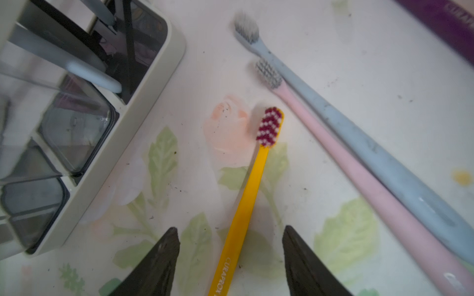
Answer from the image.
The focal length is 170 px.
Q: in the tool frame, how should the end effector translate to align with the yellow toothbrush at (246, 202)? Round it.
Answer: Right: 1 centimetre / up: 0 centimetres
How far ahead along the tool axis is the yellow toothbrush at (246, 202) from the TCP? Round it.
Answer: 2 centimetres
